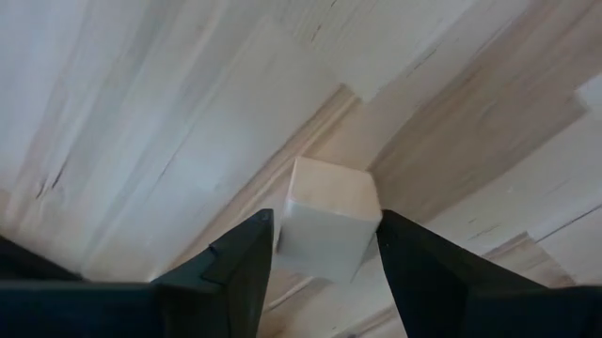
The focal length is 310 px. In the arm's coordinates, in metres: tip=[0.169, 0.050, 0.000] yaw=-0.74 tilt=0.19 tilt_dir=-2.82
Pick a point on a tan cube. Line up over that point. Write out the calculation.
Tan cube: pixel (331, 217)
Where the gripper would land: (331, 224)
Error right in the picture ~ 0.000 m
Error up in the picture ~ 0.013 m
Picture right, in the arm's axes = (cos(yaw), sin(yaw)) = (cos(-0.74), sin(-0.74)) = (0.738, -0.674)
Picture up, in the arm's axes = (-sin(yaw), cos(yaw)) = (0.674, 0.738)
Move = error right * picture right + error up * picture up = 0.000 * (0.738, -0.674) + 0.013 * (0.674, 0.738) = (0.009, 0.010) m
Target = tip + move = (0.169, 0.050) + (0.009, 0.010) = (0.178, 0.060) m
Length of the move = sqrt(0.009**2 + 0.010**2) = 0.013 m
Already lined up (within 0.02 m)? 0.013 < 0.02, so yes
